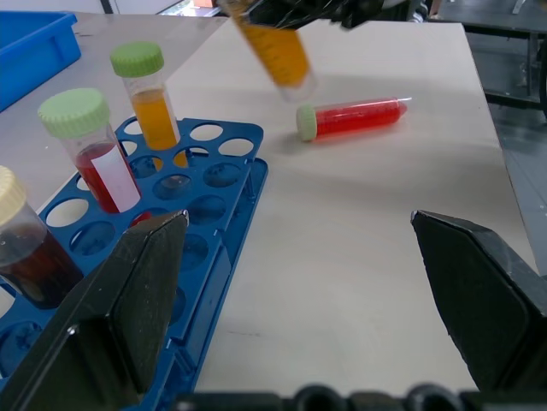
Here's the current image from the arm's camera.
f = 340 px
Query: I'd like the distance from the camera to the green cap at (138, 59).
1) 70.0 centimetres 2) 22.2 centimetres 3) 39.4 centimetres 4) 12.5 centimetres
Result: 2)
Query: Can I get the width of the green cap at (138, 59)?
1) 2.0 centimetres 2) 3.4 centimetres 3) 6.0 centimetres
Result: 2)
